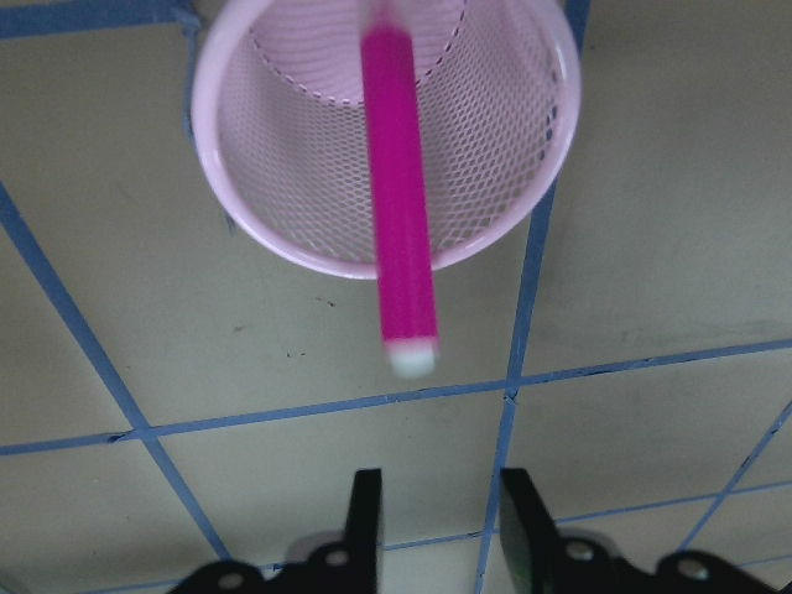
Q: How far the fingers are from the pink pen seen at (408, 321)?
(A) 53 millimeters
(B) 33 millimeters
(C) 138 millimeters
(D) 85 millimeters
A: A
